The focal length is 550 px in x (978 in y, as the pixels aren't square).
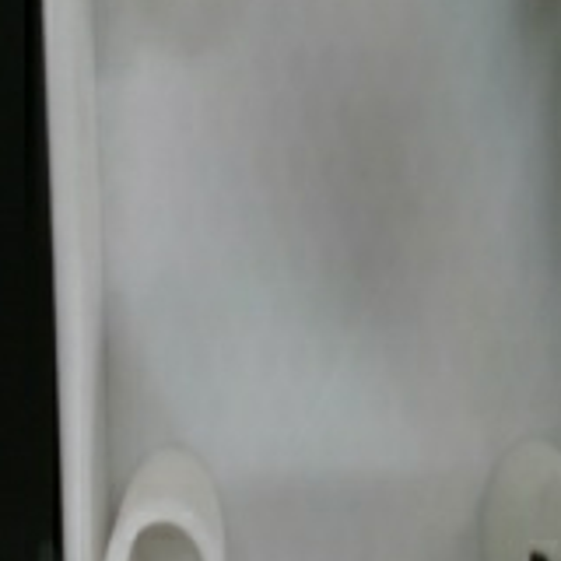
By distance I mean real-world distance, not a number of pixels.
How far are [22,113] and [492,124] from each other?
0.462ft

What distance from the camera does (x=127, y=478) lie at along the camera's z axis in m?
0.170

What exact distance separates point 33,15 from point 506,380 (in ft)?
0.516

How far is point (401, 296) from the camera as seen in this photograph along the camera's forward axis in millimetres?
174

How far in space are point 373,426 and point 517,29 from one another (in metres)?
0.080

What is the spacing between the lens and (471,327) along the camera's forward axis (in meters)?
0.176

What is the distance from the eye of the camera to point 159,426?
170 mm

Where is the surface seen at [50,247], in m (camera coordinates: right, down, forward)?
(-0.069, -0.006, 0.165)

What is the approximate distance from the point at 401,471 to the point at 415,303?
0.100 feet

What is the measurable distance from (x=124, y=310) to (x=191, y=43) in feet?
0.162

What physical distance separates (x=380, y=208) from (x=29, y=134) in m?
0.106

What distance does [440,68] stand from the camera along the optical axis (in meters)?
0.171

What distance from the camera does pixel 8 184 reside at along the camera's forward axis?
163 millimetres

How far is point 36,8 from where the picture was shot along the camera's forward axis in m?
0.161

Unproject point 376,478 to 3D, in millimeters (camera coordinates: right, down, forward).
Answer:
(31, 35, 177)

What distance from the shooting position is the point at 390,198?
0.172m

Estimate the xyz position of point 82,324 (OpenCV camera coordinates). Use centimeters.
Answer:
(-5.2, 0.7, 14.4)

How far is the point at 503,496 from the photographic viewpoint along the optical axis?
172mm
